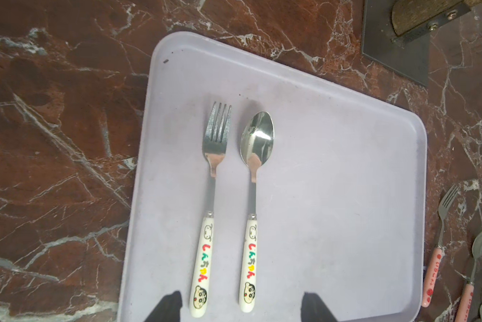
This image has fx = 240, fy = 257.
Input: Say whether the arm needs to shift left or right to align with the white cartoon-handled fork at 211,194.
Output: Left.
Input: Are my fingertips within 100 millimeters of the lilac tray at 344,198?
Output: No.
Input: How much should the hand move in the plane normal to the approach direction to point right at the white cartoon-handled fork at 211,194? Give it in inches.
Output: 1.1 inches to the left, 1.4 inches down.
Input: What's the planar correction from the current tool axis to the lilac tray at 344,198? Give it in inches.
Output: 5.0 inches to the right, 3.0 inches down.
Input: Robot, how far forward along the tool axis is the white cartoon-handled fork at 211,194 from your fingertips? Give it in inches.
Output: ~5.2 inches.
